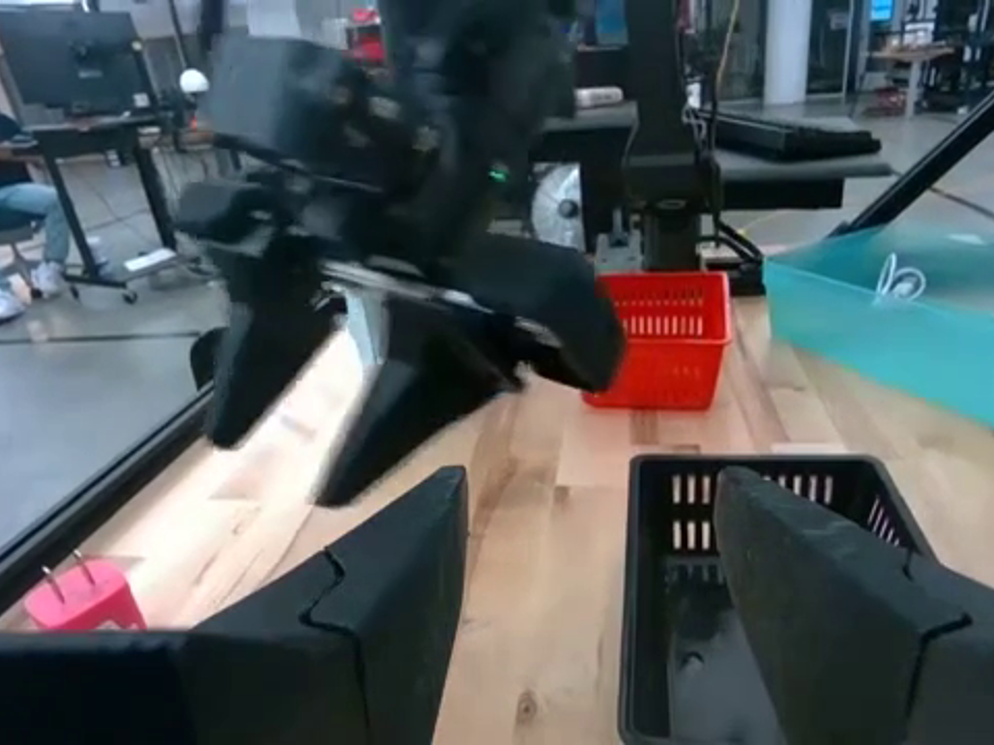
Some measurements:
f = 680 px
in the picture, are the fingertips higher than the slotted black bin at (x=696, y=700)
Yes

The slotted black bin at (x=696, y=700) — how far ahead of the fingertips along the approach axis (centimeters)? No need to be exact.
11 cm

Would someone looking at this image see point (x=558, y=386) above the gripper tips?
Yes

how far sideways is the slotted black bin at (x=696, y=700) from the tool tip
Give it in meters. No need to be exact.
Right by 0.05 m

